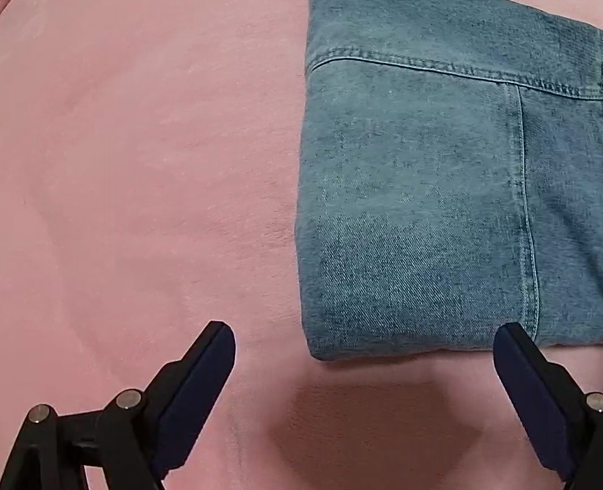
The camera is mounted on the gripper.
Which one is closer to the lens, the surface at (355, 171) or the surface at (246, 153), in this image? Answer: the surface at (355, 171)
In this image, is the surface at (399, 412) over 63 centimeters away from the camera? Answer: no
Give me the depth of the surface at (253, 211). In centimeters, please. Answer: 29.8 centimeters
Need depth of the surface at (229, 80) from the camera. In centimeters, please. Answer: 32.7 centimeters
